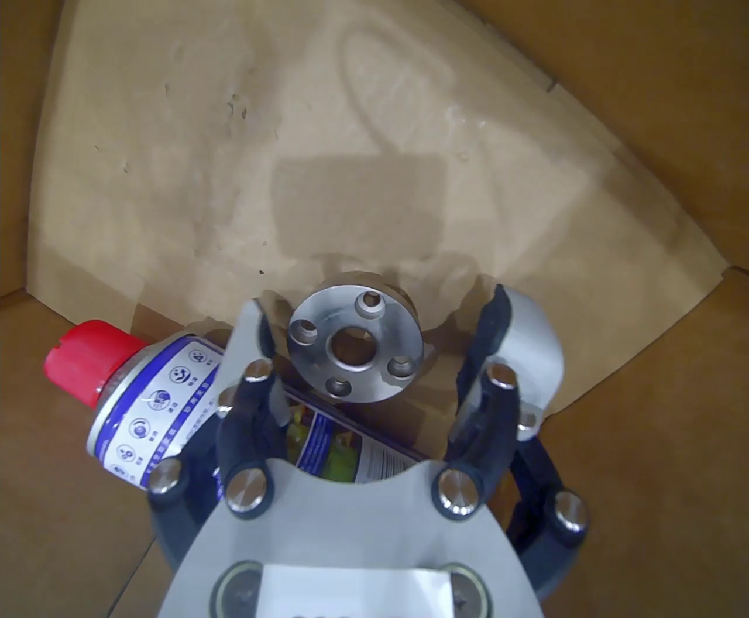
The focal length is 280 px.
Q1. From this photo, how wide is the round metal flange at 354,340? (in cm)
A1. 5.4

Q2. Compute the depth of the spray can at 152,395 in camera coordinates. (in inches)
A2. 3.8

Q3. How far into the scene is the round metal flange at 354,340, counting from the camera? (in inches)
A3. 4.8

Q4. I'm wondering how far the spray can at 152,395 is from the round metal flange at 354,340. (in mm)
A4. 77

